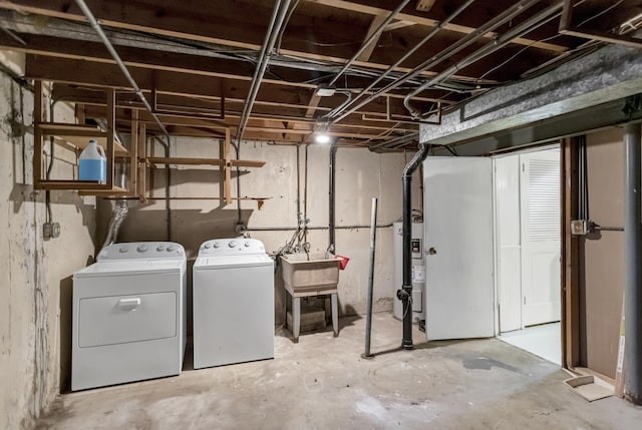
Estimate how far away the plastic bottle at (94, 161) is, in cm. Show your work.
Edge pixels: (92, 140), (92, 181)
Actual size ≈ 28.0 cm
Size in the image = 181 - 140 = 41 px
Focal length ≈ 330 px
Distance = focal length · actual size / size in the image = 330 · 28.0 / 41 = 225.4 cm
